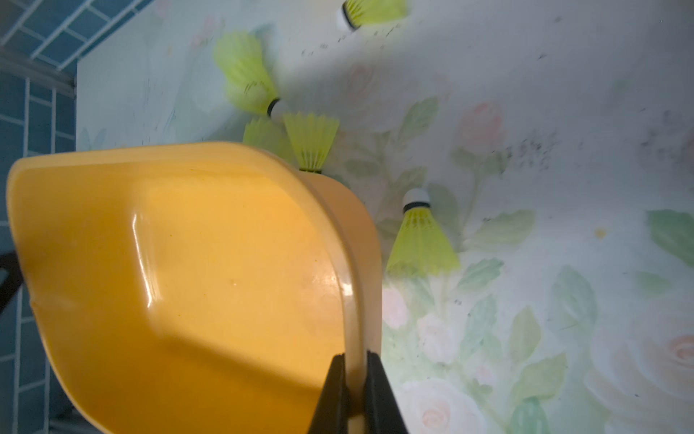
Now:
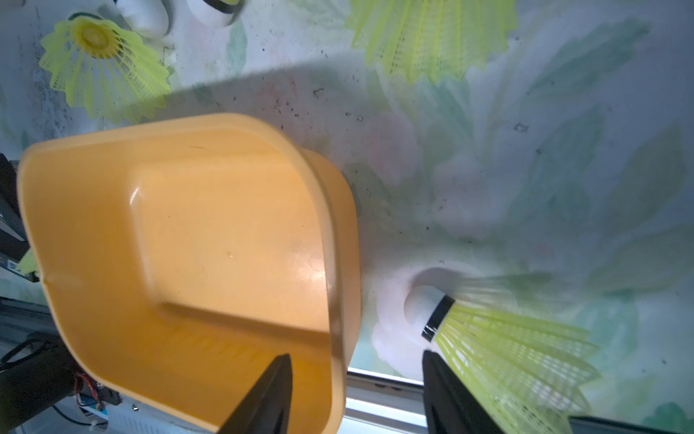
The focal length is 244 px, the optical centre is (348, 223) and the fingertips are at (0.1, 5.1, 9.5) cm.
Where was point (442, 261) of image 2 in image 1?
[429, 378]
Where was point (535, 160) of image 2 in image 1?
[468, 319]
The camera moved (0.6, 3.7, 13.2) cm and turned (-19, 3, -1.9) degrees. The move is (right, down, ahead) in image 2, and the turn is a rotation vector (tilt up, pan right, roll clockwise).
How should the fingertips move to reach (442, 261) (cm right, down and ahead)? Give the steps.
In image 1: (429, 378)
Lens distortion: small
Corrected for the turn = (429, 378) rotated by (19, -3, 1.9) degrees = (402, 282)
Shift in x = 402 - 442 = -40 px
Pixels from centre = 402 - 348 = 54 px
Depth = (focal length × move right - pixels from centre × move ahead) / shift = (244 × 0.6 - 54 × 13.2) / (-40) = (146.4 - 712.8) / (-40) = -566.4 / (-40) = 14.2 cm
Right of the camera = (x - centre x) × depth / focal length = (442 - 348) × 14.2 / 244 = 5.5 cm
Down from the camera = (y - centre y) × depth / focal length = (261 - 223) × 14.2 / 244 = 2.2 cm
From the fingertips = (right, down, depth) - fingertips = (5.5, 2.2, 14.2) - (0.1, 5.1, 9.5) = (5.4, -2.9, 4.7) cm
Would closing now pinch that exact spot? no
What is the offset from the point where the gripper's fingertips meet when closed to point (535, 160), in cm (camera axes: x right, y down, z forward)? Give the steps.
In image 1: (468, 319)
Lens distortion: small
Corrected for the turn = (468, 319) rotated by (19, -3, 1.9) degrees = (443, 236)
Shift in x = 443 - 535 = -92 px
Pixels from centre = 443 - 348 = 95 px
Depth = (focal length × move right - pixels from centre × move ahead) / shift = (244 × 0.6 - 95 × 13.2) / (-92) = (146.4 - 1254) / (-92) = -1107.6 / (-92) = 12.0 cm
Right of the camera ≈ 9.2 cm
Down from the camera ≈ -2.9 cm
From the fingertips = (right, down, depth) - fingertips = (9.2, -2.9, 12.0) - (0.1, 5.1, 9.5) = (9.1, -8.0, 2.5) cm
Would closing now pinch that exact spot? no
